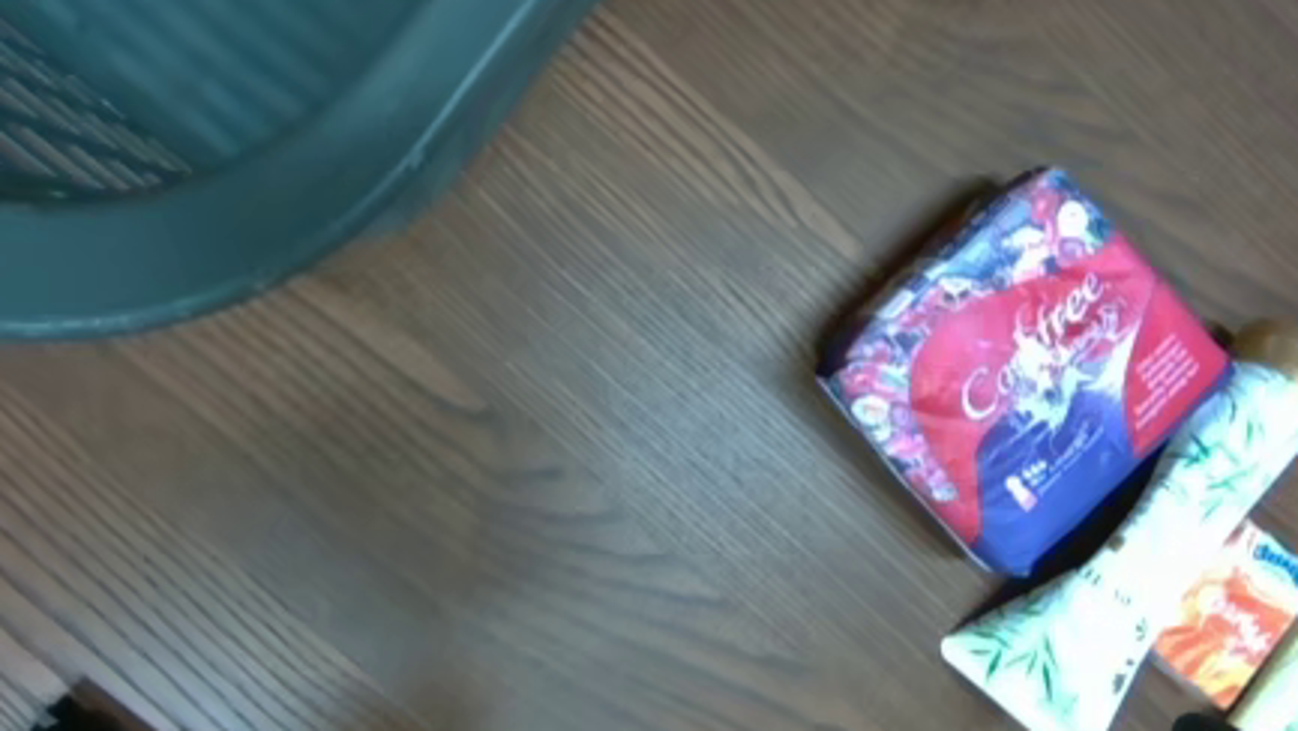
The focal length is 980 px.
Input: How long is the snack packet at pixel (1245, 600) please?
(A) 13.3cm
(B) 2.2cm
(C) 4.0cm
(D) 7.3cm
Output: D
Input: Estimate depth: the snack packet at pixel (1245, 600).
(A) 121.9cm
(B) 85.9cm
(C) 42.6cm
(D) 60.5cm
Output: C
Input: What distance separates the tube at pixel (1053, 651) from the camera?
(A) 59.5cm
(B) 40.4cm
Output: B
